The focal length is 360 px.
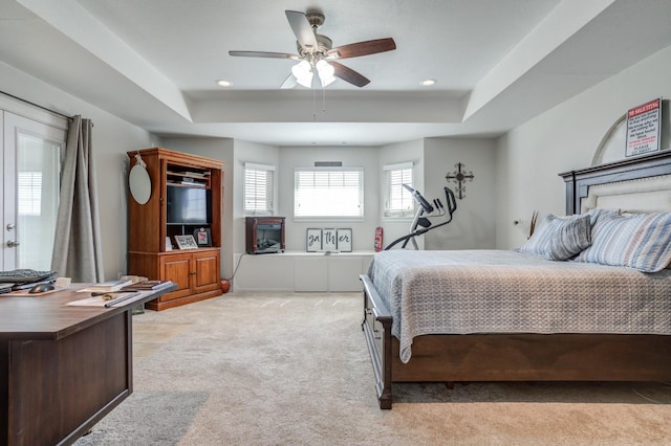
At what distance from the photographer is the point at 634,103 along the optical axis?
2883 millimetres

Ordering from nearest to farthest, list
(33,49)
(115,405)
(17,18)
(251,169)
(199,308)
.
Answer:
(115,405)
(17,18)
(33,49)
(199,308)
(251,169)

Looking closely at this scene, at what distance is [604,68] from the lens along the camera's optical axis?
2.95 metres

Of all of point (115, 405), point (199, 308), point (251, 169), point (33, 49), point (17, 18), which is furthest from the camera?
point (251, 169)

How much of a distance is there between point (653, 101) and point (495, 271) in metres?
1.96

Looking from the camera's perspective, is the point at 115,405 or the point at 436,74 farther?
the point at 436,74

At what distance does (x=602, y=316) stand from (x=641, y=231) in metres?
0.61

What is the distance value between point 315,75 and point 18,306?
127 inches

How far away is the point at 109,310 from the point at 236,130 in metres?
3.96

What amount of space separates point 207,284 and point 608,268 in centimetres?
450

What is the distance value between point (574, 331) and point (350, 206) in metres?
4.33

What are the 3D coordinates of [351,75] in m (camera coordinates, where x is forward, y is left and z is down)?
(2.98, -0.14, -1.23)

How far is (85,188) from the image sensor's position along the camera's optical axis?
12.0 ft

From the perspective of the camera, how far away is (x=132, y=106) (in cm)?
398

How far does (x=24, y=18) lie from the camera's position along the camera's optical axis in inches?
88.0

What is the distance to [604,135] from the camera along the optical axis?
3.19 meters

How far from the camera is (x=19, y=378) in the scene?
1.26m

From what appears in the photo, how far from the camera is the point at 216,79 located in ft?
12.8

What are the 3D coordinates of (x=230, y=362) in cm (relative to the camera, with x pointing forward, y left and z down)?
(275, 81, 108)

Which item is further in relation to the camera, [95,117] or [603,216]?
[95,117]

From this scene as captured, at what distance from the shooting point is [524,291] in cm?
208

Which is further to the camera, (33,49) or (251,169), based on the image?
(251,169)

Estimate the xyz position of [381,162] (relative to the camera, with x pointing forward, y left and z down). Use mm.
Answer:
(6098, -777, -1027)
